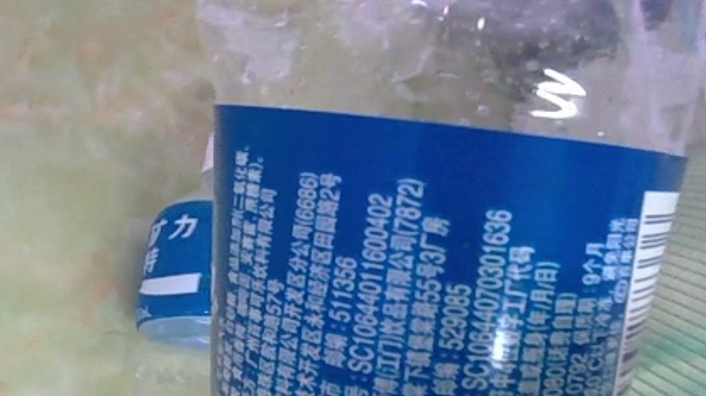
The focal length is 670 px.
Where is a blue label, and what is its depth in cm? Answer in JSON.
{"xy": [435, 290], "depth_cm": 5.9}
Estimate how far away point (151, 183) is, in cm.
29.4
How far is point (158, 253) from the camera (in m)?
0.240
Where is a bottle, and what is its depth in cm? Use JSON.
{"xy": [454, 5], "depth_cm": 6.7}
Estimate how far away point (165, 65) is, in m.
0.316
